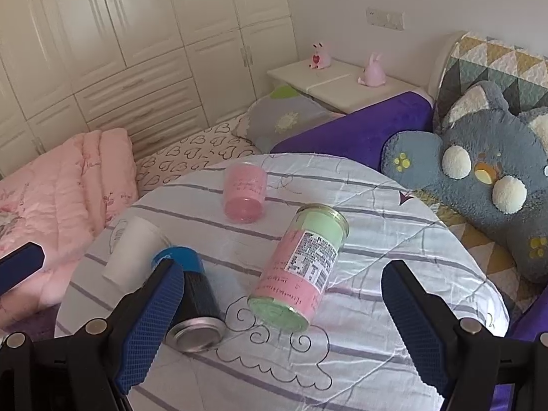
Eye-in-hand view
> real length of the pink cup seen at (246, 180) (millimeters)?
89
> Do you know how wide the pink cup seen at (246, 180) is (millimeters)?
59
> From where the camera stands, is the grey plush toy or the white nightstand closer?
grey plush toy
